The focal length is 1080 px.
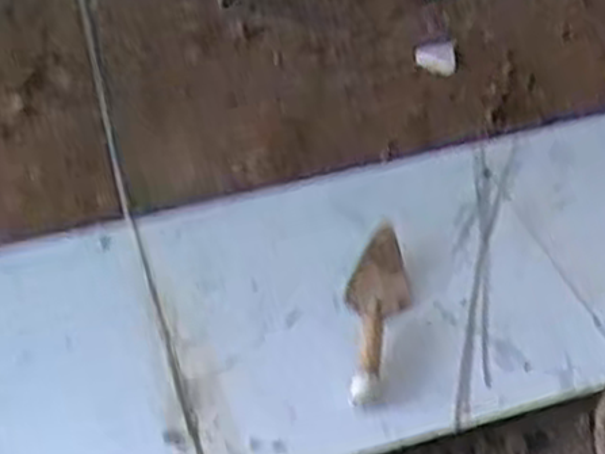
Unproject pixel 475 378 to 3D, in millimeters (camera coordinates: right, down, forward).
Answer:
(201, 176, 1237)

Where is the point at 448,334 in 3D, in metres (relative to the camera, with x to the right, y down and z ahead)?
(0.174, 0.127, 1.278)

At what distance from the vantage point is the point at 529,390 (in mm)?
1221

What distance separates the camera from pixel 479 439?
3.874 ft

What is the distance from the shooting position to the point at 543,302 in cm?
131.3

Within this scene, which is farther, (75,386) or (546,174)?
(546,174)

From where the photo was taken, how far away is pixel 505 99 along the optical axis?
6.615 ft

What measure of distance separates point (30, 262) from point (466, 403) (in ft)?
1.88

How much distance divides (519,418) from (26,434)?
1.769 feet

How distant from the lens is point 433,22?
2.08 meters

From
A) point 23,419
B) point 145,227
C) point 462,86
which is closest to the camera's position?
point 23,419

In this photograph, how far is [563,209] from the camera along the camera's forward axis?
56.79 inches

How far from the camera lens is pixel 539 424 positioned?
3.918 ft

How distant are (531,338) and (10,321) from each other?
0.62 metres

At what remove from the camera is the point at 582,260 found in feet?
4.49

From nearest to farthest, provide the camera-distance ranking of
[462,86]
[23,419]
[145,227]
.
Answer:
[23,419] → [145,227] → [462,86]

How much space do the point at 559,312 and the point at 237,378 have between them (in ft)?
1.31

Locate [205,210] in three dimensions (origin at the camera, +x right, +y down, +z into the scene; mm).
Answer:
(-128, -20, 1452)

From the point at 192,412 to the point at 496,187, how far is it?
21.42 inches

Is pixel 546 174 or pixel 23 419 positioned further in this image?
pixel 546 174

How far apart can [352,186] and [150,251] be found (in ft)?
0.92

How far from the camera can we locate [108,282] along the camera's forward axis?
1.36 m

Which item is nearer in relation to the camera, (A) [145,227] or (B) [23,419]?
(B) [23,419]
